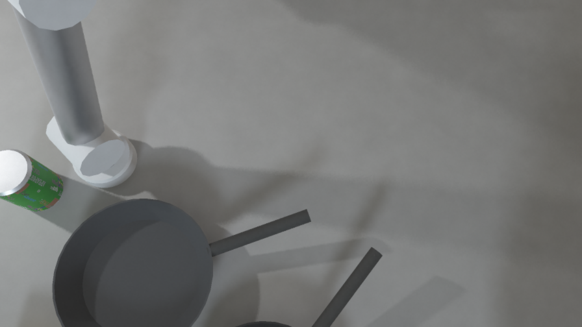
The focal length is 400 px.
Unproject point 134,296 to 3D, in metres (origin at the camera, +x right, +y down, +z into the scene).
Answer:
(-0.252, 0.215, 0.638)

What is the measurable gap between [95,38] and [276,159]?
445 mm

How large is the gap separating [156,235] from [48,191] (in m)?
0.18

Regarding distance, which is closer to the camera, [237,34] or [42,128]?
[42,128]

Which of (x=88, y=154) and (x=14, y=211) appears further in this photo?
(x=14, y=211)

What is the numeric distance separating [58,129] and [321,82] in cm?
47.4

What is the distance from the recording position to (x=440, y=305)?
67.2cm

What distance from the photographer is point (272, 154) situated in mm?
742

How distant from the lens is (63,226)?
0.67 meters

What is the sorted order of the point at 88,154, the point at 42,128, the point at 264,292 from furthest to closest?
the point at 42,128 > the point at 264,292 > the point at 88,154

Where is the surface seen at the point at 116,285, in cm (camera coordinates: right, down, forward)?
(-28.2, 19.8, 64.2)

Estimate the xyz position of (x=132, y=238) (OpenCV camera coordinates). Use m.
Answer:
(-0.267, 0.126, 0.668)

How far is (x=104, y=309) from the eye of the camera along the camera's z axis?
0.63m

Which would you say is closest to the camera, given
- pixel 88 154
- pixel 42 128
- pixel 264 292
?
pixel 88 154

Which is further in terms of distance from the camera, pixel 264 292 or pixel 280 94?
pixel 280 94

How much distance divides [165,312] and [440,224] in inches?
19.51

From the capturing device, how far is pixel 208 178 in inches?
28.24

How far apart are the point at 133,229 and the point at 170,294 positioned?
0.13 m

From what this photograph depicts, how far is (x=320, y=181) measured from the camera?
2.395 feet

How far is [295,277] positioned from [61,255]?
37.0 centimetres

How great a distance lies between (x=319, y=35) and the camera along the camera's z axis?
33.04 inches

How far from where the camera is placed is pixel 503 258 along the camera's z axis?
707 mm

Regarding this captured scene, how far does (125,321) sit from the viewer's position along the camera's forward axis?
62.5 centimetres
